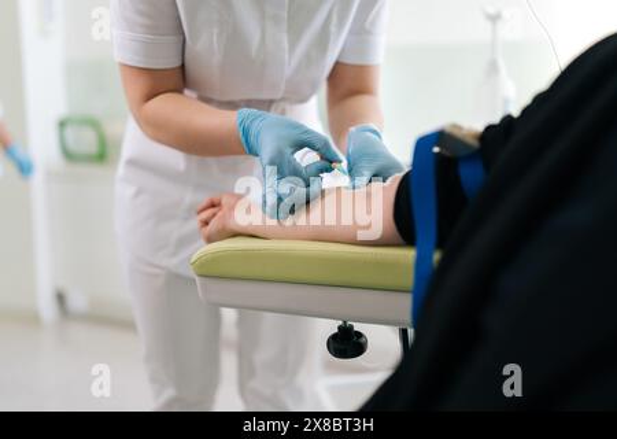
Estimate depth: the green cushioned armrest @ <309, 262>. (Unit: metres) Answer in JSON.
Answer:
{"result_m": 1.71}
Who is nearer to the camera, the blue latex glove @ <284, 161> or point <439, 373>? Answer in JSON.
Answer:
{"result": "point <439, 373>"}
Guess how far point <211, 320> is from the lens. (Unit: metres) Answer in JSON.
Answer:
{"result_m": 2.42}
